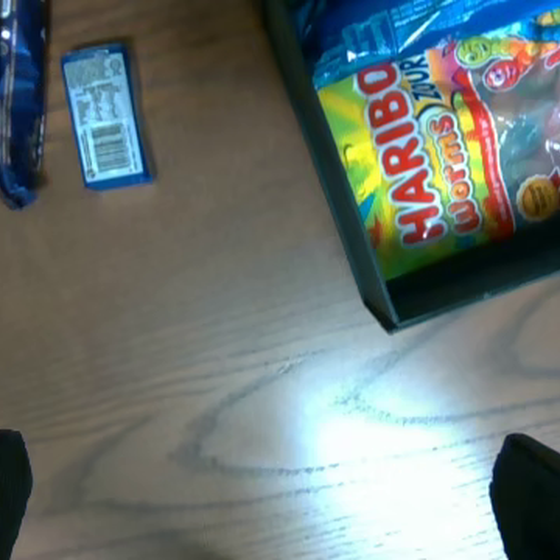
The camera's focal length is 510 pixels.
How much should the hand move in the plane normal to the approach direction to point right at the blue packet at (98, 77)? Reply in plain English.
Move 3.5 inches left and 2.0 inches up.
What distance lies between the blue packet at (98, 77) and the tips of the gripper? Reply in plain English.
Looks like 10.1 inches.
